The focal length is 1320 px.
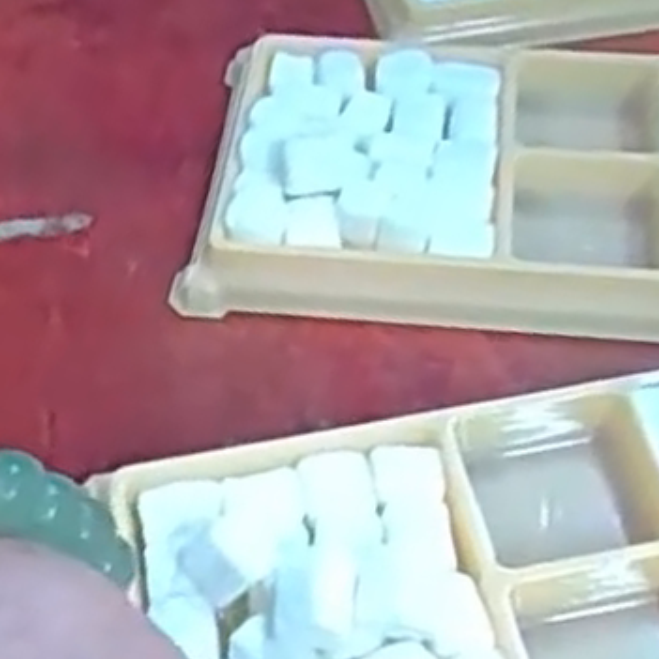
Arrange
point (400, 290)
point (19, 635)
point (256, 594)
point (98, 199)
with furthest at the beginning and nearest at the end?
1. point (98, 199)
2. point (400, 290)
3. point (256, 594)
4. point (19, 635)

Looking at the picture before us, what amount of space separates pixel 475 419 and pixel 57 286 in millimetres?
95

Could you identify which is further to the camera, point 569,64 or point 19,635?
point 569,64

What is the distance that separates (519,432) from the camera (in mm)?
234

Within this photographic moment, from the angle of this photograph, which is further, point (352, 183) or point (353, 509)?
point (352, 183)

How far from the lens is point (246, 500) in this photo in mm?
221

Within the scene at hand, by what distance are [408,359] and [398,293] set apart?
13 mm

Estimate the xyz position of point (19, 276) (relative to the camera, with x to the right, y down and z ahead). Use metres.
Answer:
(-0.064, -0.011, 0.274)

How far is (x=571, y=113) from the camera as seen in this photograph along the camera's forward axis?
0.977ft

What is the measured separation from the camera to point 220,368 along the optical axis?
265mm

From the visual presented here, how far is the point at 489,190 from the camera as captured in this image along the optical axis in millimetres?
270

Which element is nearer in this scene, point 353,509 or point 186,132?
point 353,509

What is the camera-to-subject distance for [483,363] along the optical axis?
0.26m

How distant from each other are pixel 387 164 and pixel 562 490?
0.267 ft

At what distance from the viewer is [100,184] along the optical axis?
28.6 centimetres

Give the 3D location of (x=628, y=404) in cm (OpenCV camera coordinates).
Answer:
(5.2, 1.3, 23.1)

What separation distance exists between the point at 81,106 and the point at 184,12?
0.141ft

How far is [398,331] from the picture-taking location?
25.9cm

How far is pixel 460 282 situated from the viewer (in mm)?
254

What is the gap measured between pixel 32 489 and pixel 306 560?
0.06m

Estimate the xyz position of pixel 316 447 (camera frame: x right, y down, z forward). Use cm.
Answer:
(-0.2, 2.0, 22.6)

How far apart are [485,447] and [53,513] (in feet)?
0.29

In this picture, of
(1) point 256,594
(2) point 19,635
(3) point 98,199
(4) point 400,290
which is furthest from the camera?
(3) point 98,199
